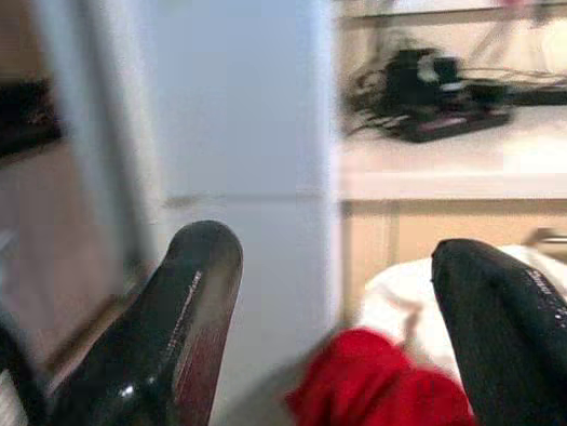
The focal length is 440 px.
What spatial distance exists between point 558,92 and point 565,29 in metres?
0.160

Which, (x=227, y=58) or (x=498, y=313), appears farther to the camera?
(x=227, y=58)

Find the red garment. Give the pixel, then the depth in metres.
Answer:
[383,401], 0.259 metres

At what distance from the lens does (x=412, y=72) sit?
809mm

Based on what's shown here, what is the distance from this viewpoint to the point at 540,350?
61 millimetres

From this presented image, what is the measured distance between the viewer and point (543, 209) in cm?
54.9

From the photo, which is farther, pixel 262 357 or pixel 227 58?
pixel 262 357

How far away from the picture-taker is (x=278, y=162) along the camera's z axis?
336mm

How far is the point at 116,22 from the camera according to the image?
300 millimetres

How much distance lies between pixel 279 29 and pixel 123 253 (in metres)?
0.223

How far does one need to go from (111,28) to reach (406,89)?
61.0 cm

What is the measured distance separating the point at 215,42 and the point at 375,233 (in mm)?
375

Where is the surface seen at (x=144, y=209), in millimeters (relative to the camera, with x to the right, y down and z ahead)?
(-113, -3, 361)

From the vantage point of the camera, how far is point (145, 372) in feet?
0.191

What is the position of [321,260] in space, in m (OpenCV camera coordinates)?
(0.032, 0.040, 0.368)

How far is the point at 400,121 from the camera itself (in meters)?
0.736

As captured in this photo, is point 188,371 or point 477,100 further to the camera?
point 477,100

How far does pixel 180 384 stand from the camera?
6.3 cm
